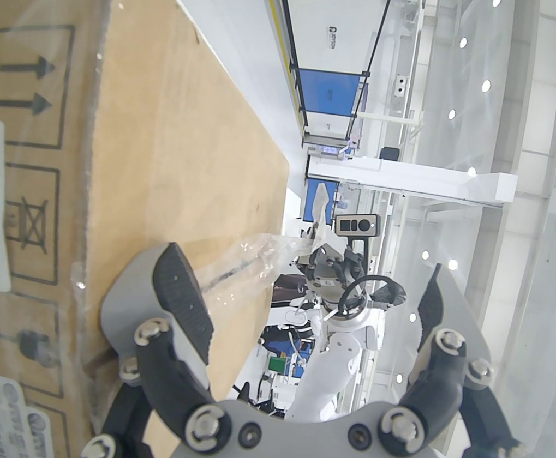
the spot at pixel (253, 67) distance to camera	8 feet
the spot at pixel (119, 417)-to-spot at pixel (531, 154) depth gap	13 feet
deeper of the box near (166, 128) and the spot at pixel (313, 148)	The spot at pixel (313, 148)
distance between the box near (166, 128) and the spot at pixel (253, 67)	9 feet
